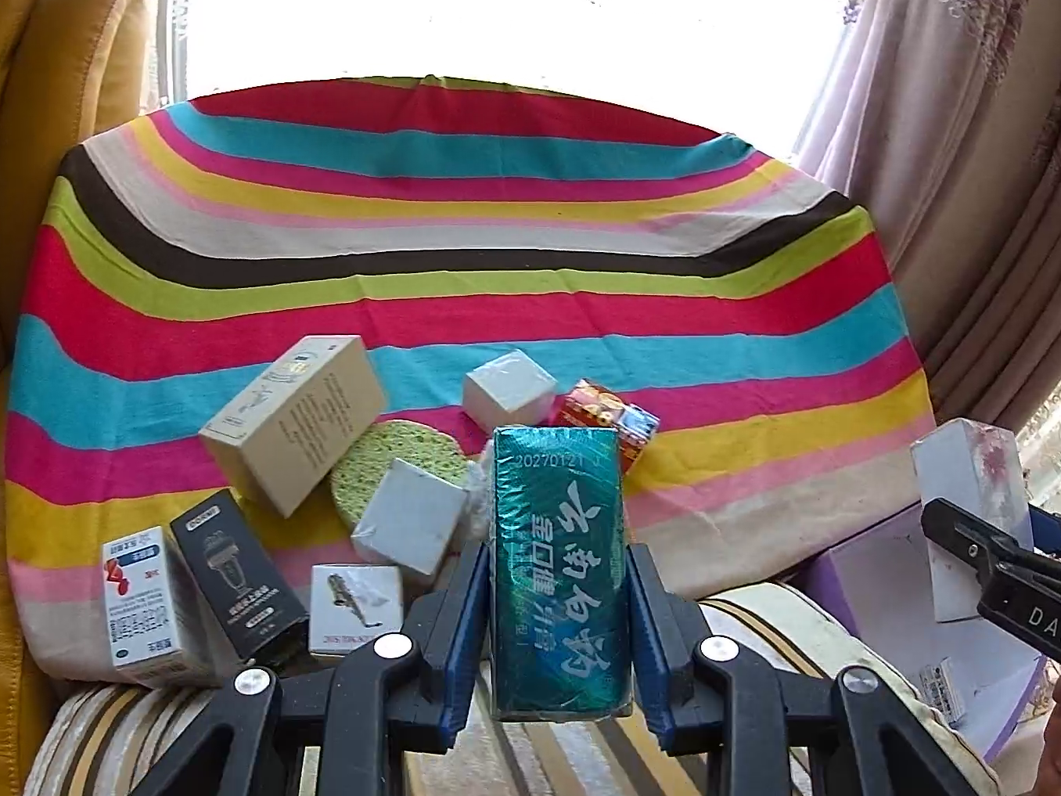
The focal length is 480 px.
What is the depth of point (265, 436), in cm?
19.8
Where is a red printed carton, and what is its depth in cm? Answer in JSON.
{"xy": [614, 413], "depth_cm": 29.4}
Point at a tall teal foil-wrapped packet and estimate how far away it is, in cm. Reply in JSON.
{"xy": [562, 578], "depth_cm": 10.0}
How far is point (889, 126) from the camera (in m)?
0.41
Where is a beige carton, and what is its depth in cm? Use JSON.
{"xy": [296, 419], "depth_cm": 21.4}
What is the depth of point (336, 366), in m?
0.23
